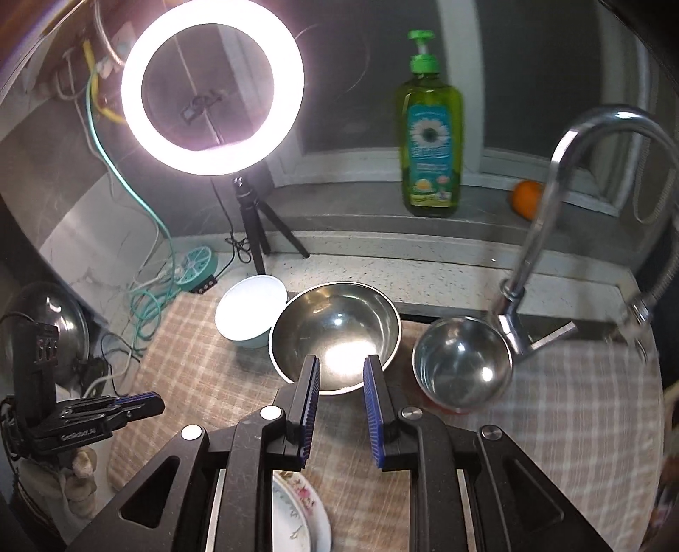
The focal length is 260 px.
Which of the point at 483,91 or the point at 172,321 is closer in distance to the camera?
the point at 483,91

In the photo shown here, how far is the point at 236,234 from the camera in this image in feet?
1.754

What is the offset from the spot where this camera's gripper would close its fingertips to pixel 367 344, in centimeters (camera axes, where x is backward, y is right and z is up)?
(-17.4, 2.9, -2.1)

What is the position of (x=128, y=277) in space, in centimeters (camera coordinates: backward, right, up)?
(-51.8, -55.7, 4.7)

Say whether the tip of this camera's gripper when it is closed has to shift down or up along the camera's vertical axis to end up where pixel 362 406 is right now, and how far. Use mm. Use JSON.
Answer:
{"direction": "down", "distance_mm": 94}

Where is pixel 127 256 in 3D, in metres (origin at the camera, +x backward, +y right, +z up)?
(-0.508, -0.555, 0.101)

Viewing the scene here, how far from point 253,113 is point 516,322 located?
439mm

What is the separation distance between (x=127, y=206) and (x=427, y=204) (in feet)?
2.287

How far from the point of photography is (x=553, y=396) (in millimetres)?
233

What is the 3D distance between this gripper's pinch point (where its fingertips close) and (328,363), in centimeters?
18.6

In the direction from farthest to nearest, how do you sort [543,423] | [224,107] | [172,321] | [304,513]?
[172,321]
[224,107]
[543,423]
[304,513]

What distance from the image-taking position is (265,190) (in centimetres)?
51.6

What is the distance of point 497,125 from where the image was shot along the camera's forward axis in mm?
341

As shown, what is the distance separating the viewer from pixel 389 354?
0.260 meters

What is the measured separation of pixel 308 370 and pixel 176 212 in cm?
61.9

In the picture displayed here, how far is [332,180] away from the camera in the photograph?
502mm

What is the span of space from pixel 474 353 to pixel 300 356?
206mm

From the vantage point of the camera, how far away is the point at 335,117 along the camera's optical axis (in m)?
0.410

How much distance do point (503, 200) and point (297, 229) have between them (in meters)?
0.392

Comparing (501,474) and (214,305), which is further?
(214,305)

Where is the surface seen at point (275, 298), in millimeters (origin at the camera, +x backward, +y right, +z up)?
(-342, -88, -4)

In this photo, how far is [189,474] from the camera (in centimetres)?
4.8

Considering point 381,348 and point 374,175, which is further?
point 374,175

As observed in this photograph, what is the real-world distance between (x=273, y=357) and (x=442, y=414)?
0.658 feet

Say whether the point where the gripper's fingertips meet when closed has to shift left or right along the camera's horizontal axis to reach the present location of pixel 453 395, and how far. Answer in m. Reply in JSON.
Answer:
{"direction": "right", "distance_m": 0.121}

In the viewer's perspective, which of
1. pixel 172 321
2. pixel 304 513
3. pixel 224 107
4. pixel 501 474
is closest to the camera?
pixel 501 474

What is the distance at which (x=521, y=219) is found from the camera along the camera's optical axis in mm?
351
